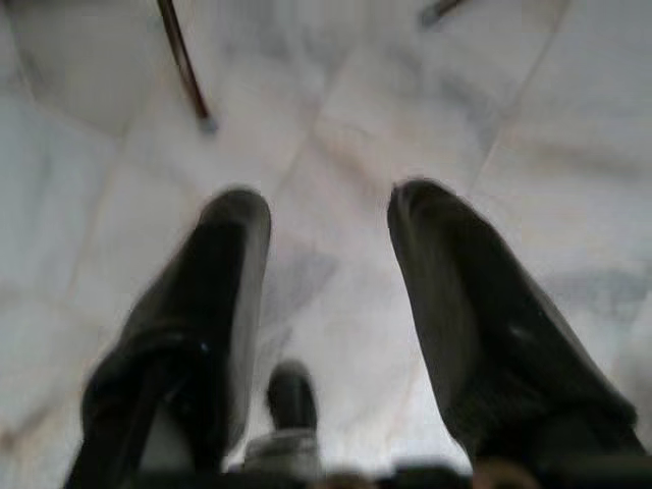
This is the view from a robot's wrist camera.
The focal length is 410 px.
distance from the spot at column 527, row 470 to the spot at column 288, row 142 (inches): 25.2
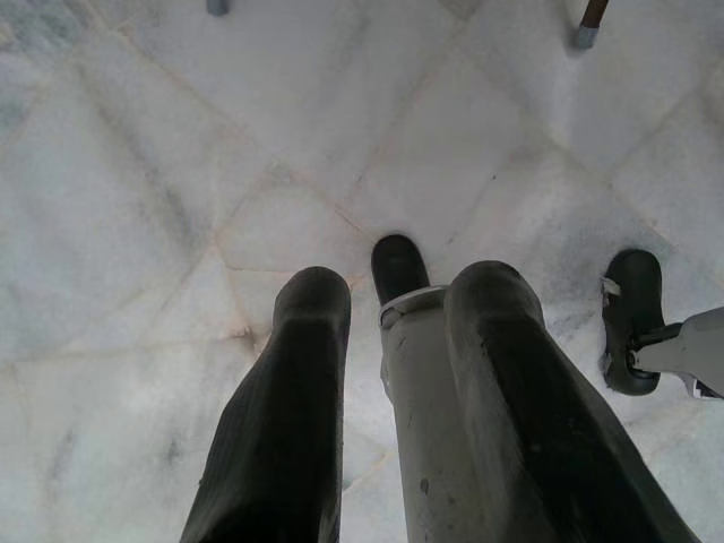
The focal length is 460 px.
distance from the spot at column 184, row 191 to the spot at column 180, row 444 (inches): 13.9
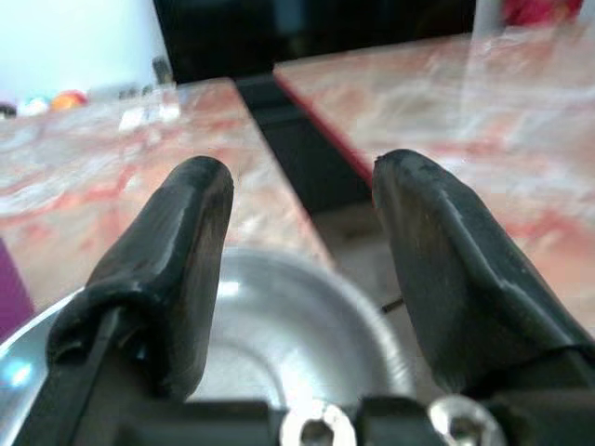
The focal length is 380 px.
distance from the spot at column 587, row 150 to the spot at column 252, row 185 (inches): 13.1
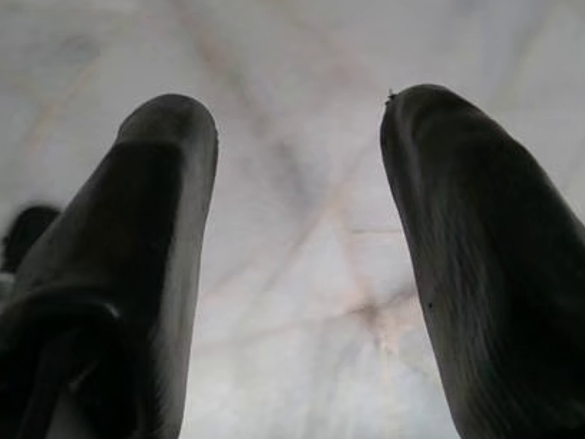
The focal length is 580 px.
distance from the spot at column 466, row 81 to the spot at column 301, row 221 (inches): 10.6
